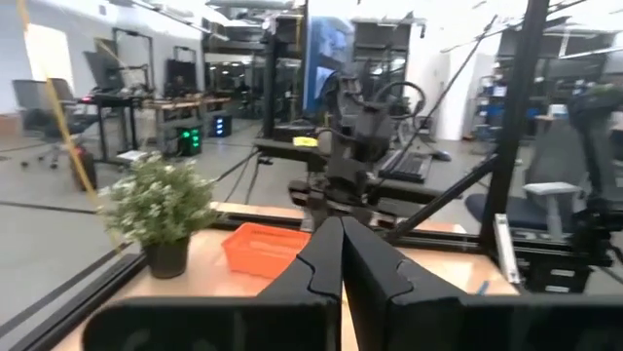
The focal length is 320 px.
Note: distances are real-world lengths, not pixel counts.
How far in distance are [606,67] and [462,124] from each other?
6.104ft

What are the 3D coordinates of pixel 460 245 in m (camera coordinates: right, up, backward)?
(0.352, -0.160, -0.751)

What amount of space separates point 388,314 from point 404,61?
5.023 metres

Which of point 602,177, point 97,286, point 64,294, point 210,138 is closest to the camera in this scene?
point 97,286

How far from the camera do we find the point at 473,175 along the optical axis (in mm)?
703

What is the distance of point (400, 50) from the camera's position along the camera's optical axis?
14.934 feet

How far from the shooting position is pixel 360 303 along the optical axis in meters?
0.079

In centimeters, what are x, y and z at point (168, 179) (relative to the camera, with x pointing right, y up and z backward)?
(-24.1, -0.2, -52.1)

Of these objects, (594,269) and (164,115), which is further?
(164,115)

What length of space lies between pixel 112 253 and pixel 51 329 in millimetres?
2130

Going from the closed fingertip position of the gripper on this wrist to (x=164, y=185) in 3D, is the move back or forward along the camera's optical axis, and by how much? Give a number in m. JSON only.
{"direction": "forward", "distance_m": 0.405}

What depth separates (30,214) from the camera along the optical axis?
2.734m

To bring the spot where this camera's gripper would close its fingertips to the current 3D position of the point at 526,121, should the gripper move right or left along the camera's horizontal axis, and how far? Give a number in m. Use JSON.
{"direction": "right", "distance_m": 0.440}

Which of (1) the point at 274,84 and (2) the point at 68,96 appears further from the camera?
(2) the point at 68,96

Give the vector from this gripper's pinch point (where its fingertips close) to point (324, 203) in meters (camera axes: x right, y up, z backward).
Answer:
(0.007, -0.020, -0.385)

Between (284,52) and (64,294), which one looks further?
(64,294)

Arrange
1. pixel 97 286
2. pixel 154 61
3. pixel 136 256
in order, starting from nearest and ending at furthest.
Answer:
pixel 97 286
pixel 136 256
pixel 154 61

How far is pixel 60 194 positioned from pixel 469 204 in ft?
12.313

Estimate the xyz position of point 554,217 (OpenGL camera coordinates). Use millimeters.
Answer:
(1260, -206, -1634)

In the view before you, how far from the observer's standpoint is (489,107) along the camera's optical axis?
433.9cm

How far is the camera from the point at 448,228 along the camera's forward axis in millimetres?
851

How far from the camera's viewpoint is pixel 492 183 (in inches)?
27.54

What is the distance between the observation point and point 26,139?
3861mm

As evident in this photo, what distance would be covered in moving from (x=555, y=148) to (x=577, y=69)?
3.374 metres

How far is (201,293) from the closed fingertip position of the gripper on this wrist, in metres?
0.514

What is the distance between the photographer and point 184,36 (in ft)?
15.185

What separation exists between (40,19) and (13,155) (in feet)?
5.498
